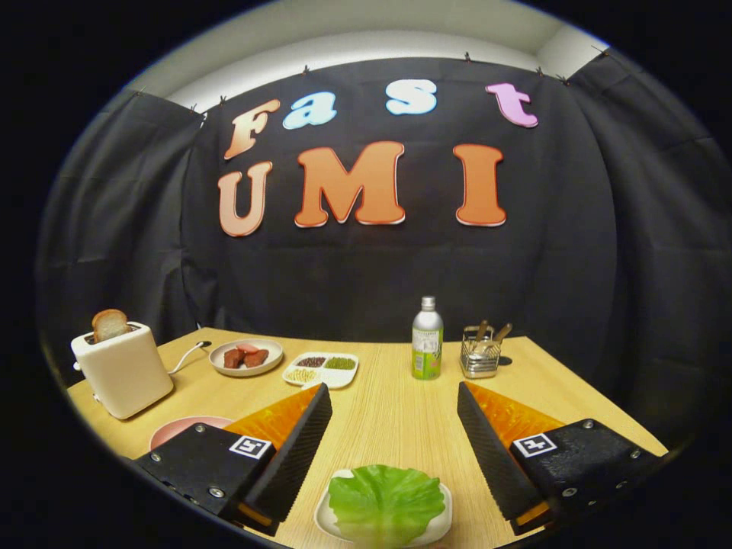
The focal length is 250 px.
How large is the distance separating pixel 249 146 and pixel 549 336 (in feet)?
4.723

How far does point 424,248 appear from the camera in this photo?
73.7 centimetres

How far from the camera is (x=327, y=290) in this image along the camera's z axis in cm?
82.6

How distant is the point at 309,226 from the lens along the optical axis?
0.816 m

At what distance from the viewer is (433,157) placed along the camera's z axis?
2.291ft

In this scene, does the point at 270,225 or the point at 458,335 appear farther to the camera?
the point at 270,225

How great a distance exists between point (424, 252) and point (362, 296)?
0.251m

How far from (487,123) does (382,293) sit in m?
0.776

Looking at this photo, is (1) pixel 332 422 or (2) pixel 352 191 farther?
(2) pixel 352 191

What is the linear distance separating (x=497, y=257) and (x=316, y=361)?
0.613 meters

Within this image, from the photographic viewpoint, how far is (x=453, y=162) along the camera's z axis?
68.6cm

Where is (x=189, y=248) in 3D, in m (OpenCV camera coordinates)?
(-0.872, -0.151, 0.999)

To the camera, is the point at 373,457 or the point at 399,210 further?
the point at 399,210

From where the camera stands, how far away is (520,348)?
20.40 inches

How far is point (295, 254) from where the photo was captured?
843 mm

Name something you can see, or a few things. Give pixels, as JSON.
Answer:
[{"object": "white tray", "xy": [444, 520]}]

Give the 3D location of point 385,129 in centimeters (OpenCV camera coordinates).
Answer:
(4.8, -57.4, 72.3)

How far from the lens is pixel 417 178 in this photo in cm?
71.8
